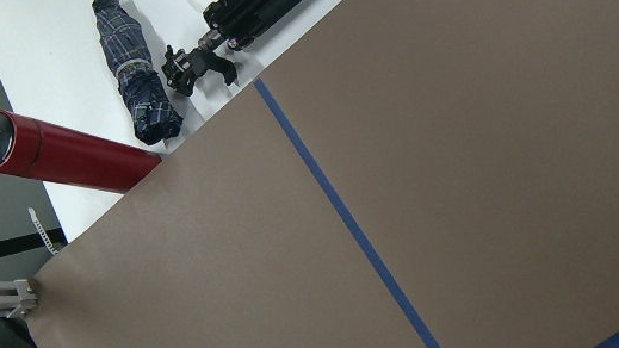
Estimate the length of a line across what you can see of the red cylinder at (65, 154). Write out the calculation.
Real size: about 6.0 cm
Opposite edges: (58, 182), (72, 130)
Size in the image = sqrt((72 - 58)^2 + (182 - 130)^2) = 54 px
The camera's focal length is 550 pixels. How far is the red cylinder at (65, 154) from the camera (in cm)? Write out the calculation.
Distance = focal length * real size / size in the image = 550 * 6.0 / 54 = 61.1 cm
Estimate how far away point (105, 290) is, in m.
0.64
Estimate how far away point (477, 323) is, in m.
0.47
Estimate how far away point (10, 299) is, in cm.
63.3
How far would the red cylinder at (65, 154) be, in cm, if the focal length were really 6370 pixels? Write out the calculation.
Distance = focal length * real size / size in the image = 6370 * 6.0 / 54 = 707.8 cm
